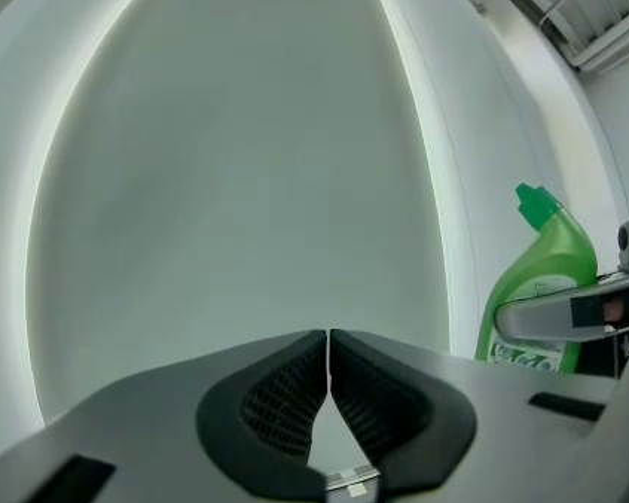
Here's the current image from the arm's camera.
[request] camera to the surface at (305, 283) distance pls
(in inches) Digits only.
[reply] 13.6
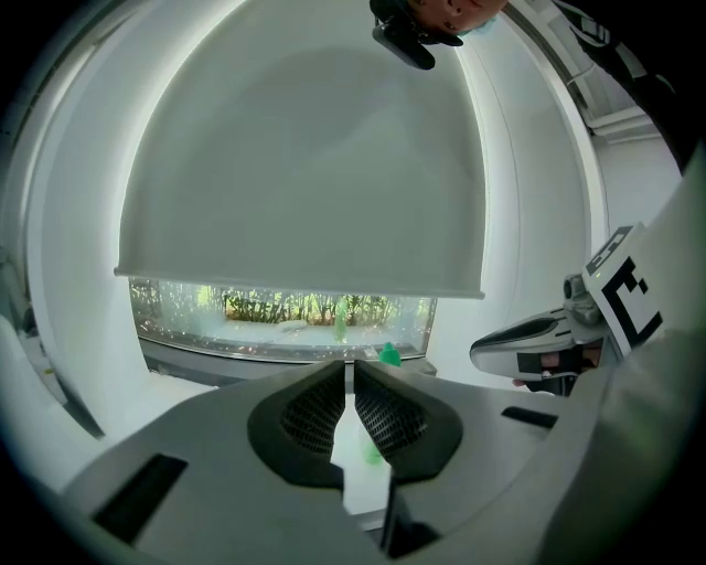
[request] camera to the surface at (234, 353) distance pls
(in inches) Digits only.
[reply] 15.3
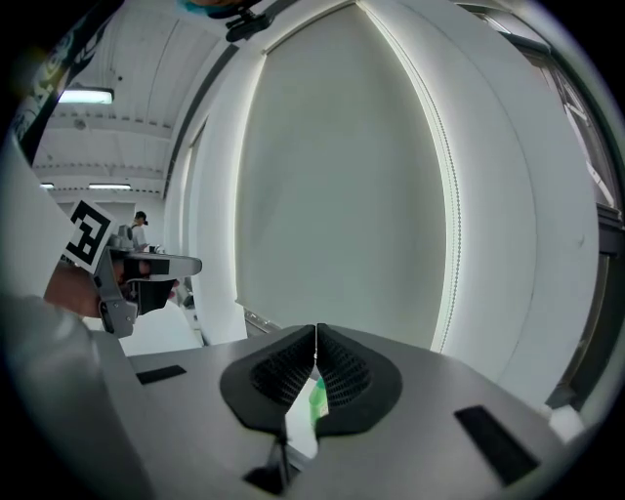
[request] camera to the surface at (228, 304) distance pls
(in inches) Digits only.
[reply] 25.7
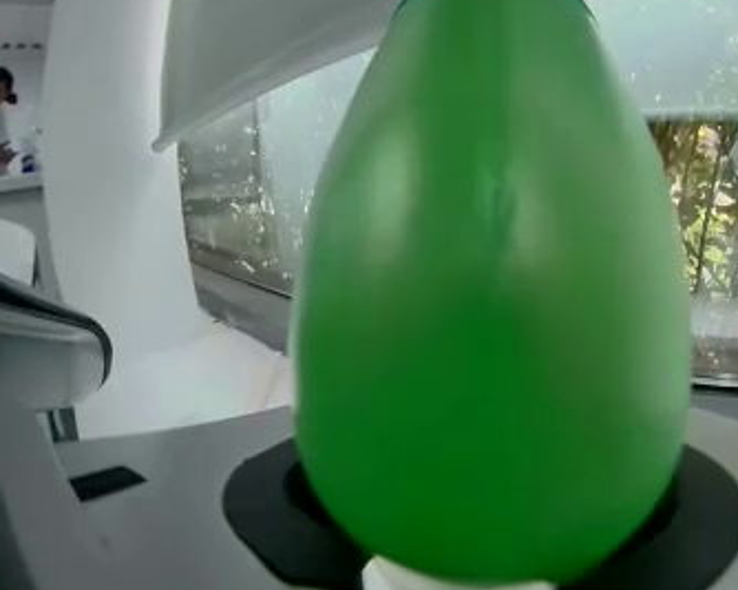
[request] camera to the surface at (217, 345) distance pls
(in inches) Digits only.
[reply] 21.0
